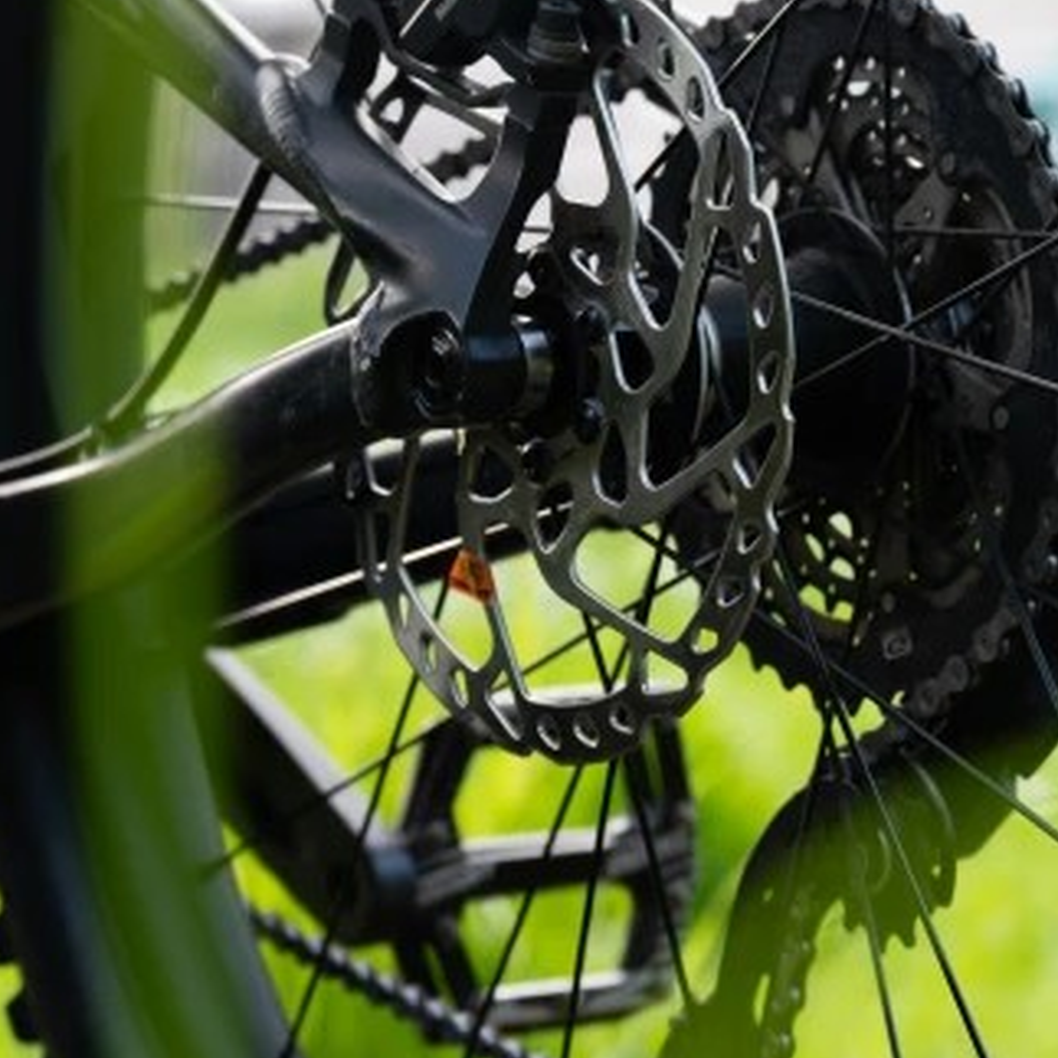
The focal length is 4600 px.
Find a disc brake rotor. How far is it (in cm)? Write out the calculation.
Location: (620, 430)
Endpoints: (535, 751), (699, 50)
Span in the image = sqrt((699 - 535)^2 + (751 - 50)^2) = 720 px
True span: about 19.4 cm
Depth = focal length * true span / span in the image = 4600 * 19.4 / 720 = 123.9 cm
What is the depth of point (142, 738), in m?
1.498
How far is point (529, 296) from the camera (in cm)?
125.7
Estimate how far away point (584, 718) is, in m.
1.270
